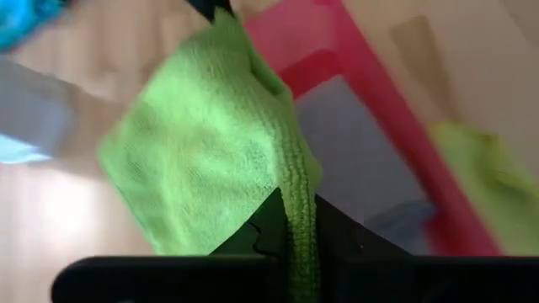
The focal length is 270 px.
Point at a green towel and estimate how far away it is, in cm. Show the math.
Location: (498, 185)
Edge pixels: (469, 200), (522, 168)
Apparent size = √((522 - 469)² + (200 - 168)²) = 62 px
Physical size ≈ 4.0 cm
Distance = focal length · physical size / apparent size = 270 · 4.0 / 62 = 17.4 cm
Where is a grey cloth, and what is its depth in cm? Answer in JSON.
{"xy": [369, 185], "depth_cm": 21.3}
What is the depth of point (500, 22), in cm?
20.7
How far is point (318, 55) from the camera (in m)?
0.254
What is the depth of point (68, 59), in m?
0.387
